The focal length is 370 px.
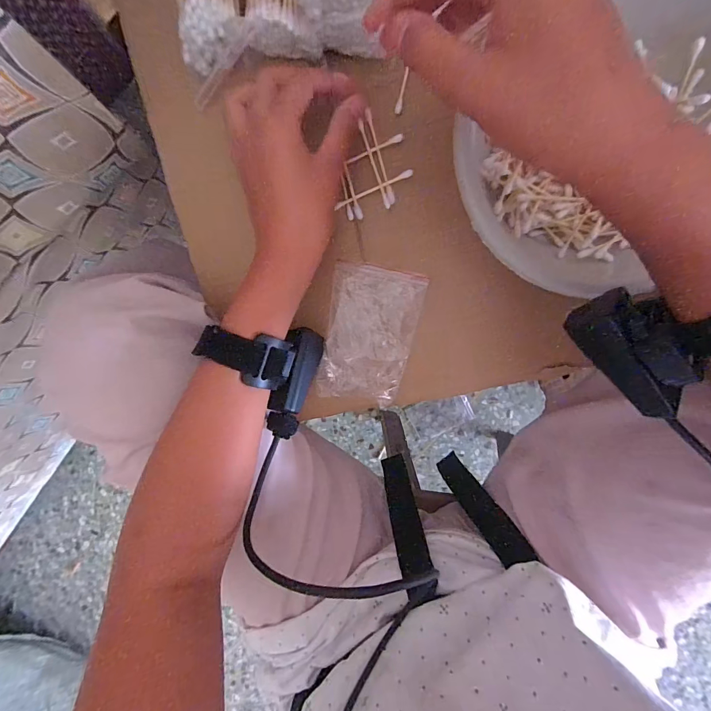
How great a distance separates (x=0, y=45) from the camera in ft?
0.720

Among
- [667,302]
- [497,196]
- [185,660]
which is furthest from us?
[497,196]

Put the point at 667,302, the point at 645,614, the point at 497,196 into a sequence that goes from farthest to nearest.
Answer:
the point at 645,614, the point at 497,196, the point at 667,302

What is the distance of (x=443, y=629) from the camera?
0.284 metres

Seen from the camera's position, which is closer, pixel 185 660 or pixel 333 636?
pixel 185 660

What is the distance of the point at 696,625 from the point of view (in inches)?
31.16

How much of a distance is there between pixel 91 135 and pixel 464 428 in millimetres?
728

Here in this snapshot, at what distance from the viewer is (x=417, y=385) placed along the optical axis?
33.3cm

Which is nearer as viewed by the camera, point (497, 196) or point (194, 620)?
point (194, 620)

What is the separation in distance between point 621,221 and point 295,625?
1.236 feet

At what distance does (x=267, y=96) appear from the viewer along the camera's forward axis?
245mm

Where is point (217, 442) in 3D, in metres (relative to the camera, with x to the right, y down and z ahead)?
(-0.095, 0.060, 0.253)

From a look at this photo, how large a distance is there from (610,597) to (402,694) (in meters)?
0.175

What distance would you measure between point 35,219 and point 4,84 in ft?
0.433

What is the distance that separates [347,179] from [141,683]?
33.8 centimetres

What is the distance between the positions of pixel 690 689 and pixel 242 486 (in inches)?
46.67

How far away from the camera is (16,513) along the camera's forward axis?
76.0 centimetres

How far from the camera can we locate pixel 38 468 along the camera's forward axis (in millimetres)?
720

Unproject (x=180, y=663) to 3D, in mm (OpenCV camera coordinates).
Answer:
(-95, 167, 199)

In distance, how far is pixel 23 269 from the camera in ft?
1.252

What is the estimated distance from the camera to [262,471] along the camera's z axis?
10.95 inches

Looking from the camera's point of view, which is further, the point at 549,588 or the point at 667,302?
the point at 549,588

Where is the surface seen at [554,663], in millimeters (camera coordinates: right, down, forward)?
(121, 188, 223)
